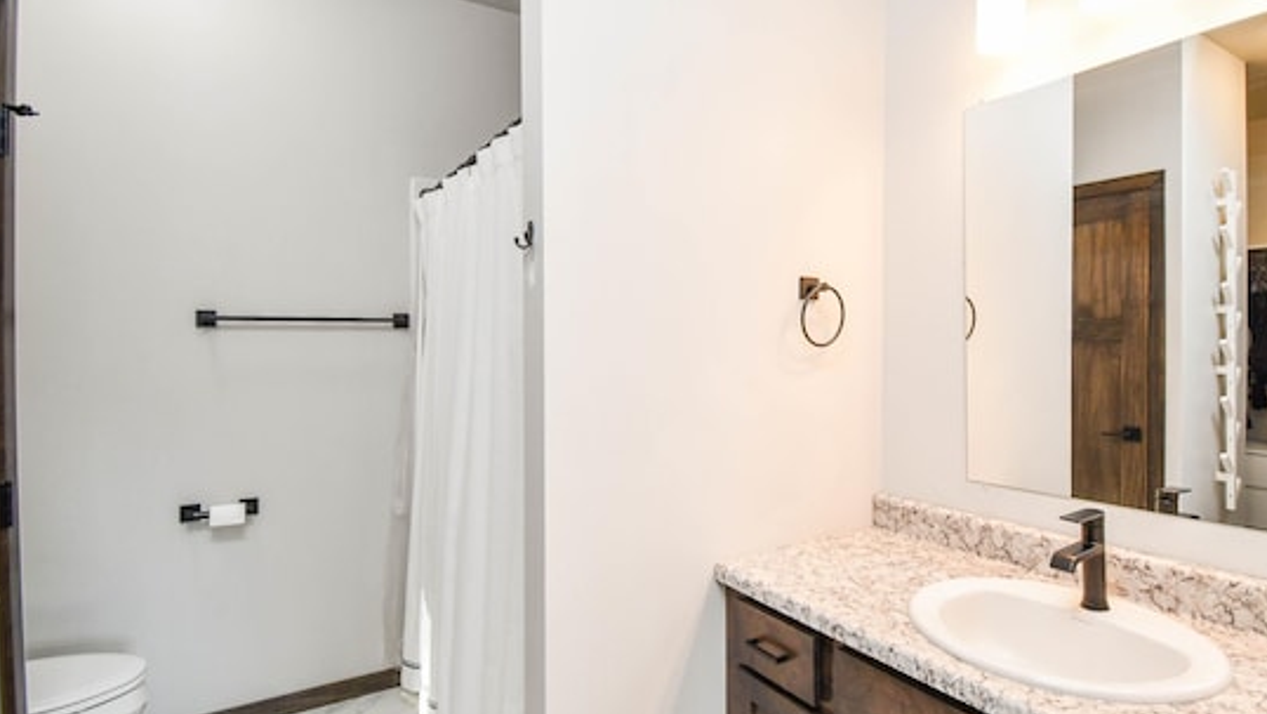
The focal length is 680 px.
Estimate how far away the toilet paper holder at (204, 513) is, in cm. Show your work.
Edge pixels: (177, 515), (259, 506)
Physical span ~ 27.7 cm
Span in the image = sqrt((259 - 177)**2 + (515 - 506)**2) = 82 px
Depth = focal length * physical span / span in the image = 680 * 27.7 / 82 = 229.7 cm
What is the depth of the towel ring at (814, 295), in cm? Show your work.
Edge pixels: (817, 276), (818, 349)
Physical span ~ 17.1 cm
Span in the image = sqrt((818 - 817)**2 + (349 - 276)**2) = 73 px
Depth = focal length * physical span / span in the image = 680 * 17.1 / 73 = 159.3 cm
